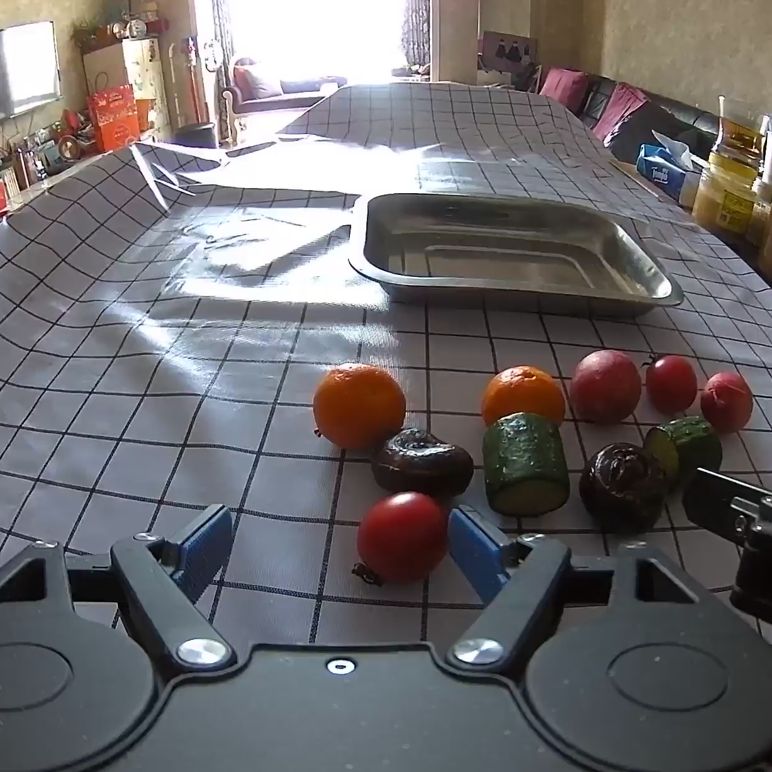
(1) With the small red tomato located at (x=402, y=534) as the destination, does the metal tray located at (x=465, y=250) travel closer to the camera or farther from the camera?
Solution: Closer.
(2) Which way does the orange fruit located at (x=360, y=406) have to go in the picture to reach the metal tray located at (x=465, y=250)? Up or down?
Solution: Up.
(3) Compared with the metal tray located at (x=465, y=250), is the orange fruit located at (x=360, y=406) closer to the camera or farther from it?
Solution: Closer.
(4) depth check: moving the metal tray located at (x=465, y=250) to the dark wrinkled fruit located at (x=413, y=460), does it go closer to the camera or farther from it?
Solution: Closer.
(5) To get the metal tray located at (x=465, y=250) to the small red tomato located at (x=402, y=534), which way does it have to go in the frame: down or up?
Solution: Down.
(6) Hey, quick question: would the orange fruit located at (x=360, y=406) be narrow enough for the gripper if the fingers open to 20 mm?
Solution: No.
